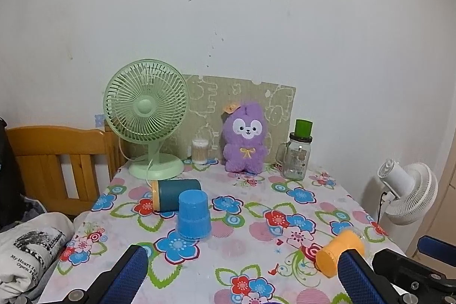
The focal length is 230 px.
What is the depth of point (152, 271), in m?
0.335
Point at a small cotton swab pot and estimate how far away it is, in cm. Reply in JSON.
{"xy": [199, 151], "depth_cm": 73.9}
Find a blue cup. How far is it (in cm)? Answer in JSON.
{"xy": [193, 214], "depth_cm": 39.8}
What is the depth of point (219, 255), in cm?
39.2
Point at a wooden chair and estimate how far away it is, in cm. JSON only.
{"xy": [61, 163], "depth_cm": 68.8}
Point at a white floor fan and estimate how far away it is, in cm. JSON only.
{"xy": [407, 192], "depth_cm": 76.0}
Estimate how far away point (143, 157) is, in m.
0.699
